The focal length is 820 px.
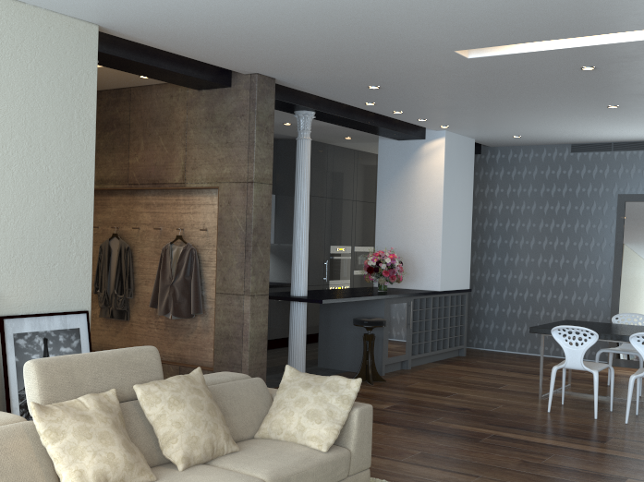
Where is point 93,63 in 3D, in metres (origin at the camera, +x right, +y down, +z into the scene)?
(-1.60, -1.24, 5.78)

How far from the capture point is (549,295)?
1155 cm

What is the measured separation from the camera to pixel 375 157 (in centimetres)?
1350

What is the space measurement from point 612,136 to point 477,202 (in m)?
2.32

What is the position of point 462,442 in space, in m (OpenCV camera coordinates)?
(1.09, 1.57, 6.32)

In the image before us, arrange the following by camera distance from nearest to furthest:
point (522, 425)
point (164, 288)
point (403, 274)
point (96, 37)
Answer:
point (96, 37)
point (522, 425)
point (164, 288)
point (403, 274)

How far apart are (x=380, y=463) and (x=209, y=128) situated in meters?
3.53

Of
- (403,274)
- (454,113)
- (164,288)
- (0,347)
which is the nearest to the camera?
(0,347)

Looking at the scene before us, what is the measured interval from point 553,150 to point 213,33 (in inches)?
272

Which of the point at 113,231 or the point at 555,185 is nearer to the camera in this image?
the point at 113,231

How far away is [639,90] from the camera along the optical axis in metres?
7.47

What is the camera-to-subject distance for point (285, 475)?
4.05 metres

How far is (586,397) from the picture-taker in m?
8.43

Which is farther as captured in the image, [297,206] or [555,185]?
[555,185]

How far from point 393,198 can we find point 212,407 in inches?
274

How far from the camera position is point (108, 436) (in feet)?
11.9

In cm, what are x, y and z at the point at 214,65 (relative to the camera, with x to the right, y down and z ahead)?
(-91, -150, 701)

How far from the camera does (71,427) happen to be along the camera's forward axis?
355 cm

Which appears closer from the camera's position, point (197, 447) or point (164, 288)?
point (197, 447)

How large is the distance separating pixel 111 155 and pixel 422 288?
440cm

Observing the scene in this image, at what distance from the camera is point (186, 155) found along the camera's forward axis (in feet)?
25.4

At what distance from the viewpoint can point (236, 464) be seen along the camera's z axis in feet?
13.5

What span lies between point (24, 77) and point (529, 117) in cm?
581
